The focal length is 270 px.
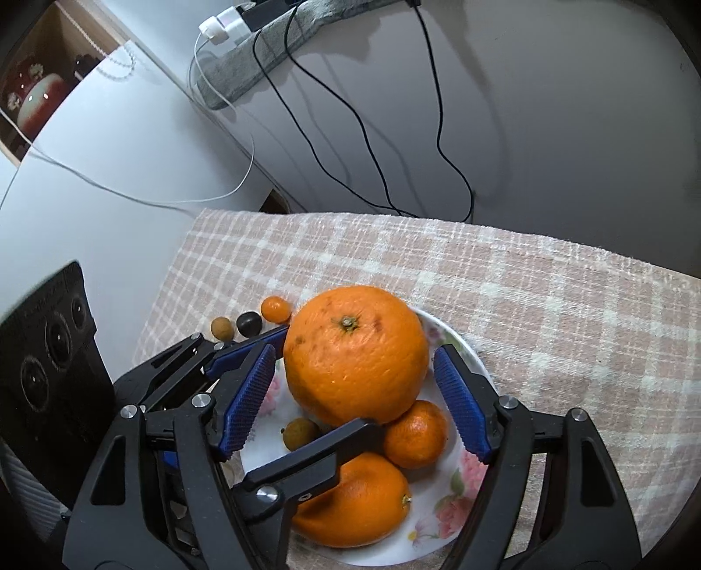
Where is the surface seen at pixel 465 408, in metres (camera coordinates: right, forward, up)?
(0.038, 0.078, -0.045)

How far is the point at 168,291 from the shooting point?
0.39m

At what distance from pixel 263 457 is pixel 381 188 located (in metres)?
0.45

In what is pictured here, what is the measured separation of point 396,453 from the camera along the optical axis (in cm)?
11.4

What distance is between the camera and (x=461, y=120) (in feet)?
0.90

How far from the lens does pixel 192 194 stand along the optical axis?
17.71 inches

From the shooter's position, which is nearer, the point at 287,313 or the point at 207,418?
the point at 207,418

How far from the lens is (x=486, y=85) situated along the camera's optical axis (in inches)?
8.38

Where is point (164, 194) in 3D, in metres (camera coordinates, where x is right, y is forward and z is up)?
(-0.352, 0.399, 0.154)

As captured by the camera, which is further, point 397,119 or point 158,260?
point 158,260

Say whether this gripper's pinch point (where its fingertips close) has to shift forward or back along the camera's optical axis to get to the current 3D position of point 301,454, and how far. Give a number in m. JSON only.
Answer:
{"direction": "back", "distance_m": 0.053}

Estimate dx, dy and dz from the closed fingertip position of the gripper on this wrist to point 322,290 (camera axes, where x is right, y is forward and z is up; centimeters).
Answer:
(-2.7, 10.6, 2.4)

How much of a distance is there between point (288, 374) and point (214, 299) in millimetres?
235

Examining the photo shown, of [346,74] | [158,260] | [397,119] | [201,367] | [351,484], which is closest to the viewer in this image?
[351,484]

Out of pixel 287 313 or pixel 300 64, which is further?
pixel 300 64

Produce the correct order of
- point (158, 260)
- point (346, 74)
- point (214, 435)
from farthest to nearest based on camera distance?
point (158, 260) → point (346, 74) → point (214, 435)

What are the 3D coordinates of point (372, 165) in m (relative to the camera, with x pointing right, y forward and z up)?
(0.034, 0.432, 0.189)

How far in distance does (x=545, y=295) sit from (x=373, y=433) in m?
0.14

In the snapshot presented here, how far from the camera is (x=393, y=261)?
215mm

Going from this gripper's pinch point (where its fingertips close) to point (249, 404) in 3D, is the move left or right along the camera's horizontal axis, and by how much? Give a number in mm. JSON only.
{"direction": "left", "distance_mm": 37}

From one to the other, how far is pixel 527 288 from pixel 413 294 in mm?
84

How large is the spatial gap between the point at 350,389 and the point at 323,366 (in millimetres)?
15

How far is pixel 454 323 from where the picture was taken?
0.17m

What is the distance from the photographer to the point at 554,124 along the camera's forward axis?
0.673 ft

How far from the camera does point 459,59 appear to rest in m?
0.20

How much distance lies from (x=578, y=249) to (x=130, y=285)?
0.61 metres

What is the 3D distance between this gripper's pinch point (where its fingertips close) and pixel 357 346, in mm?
23
